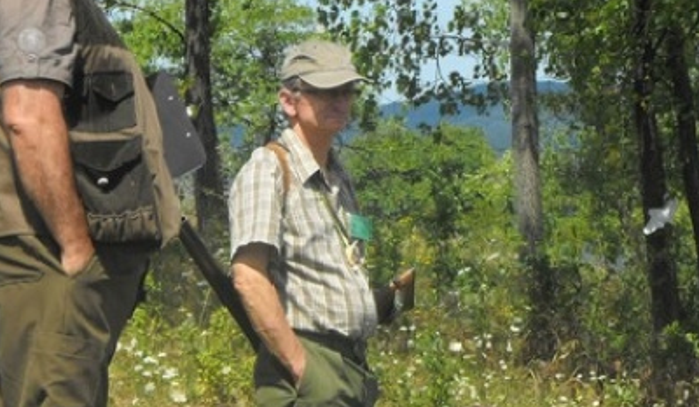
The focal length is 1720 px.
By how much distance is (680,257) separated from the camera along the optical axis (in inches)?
1076

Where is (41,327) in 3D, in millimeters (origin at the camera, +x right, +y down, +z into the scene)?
(-699, 281, 3863)

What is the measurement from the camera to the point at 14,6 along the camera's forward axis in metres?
3.91

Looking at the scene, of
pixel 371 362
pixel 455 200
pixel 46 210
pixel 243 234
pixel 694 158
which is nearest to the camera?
pixel 46 210

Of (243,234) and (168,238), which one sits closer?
(168,238)

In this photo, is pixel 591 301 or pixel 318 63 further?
pixel 591 301

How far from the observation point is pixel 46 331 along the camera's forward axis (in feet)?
12.7

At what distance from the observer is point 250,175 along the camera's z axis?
5219 millimetres

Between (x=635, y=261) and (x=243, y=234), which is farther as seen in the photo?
(x=635, y=261)

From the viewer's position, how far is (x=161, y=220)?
157 inches

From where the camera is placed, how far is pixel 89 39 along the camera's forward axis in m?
3.97

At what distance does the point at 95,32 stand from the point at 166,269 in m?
12.0

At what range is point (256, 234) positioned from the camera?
5.12 metres

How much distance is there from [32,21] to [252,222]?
1.42 m

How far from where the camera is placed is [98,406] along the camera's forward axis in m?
3.98

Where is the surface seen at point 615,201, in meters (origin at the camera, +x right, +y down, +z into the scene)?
(4.77, -0.03, 31.02)

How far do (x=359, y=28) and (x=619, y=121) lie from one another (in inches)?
136

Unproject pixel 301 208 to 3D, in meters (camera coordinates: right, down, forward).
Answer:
(-0.15, 0.02, 5.26)

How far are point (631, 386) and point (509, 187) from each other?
44038 millimetres

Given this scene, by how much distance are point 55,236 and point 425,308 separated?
484 inches

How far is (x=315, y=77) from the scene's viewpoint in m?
5.26

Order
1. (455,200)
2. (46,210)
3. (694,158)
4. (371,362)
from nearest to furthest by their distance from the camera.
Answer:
(46,210) < (371,362) < (455,200) < (694,158)

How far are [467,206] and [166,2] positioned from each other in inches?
2395
